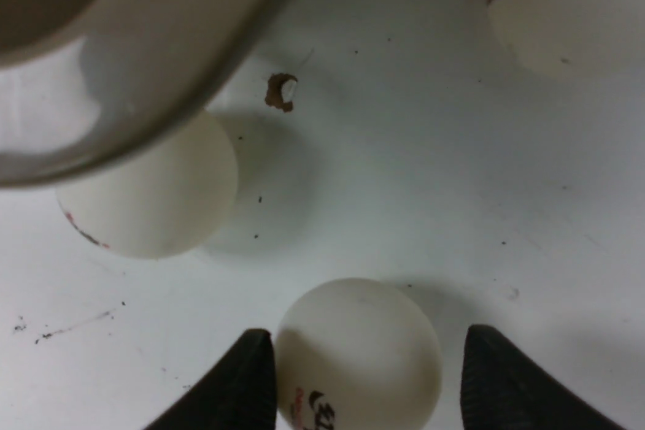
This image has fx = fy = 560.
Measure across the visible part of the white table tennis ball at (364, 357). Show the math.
Physical size ≈ 3.8 cm
Endpoints: (276, 357), (441, 357)
Apparent size = 441 - 276 = 165 px
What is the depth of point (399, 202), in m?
0.147
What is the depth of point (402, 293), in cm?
13.6
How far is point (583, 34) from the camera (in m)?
0.113
